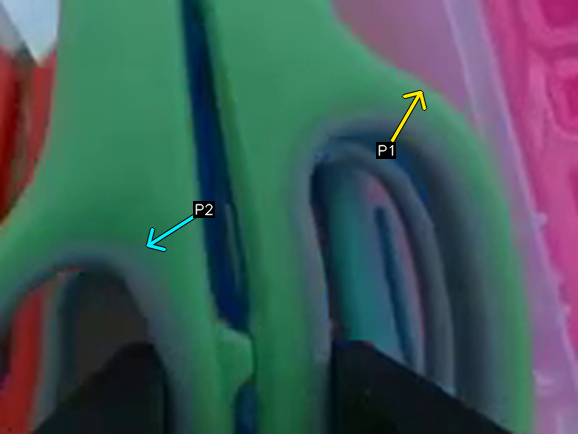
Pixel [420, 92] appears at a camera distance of 10.3 cm.
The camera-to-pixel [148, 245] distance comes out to 9.6 cm.
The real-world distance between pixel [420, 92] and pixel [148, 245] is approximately 3.4 cm.
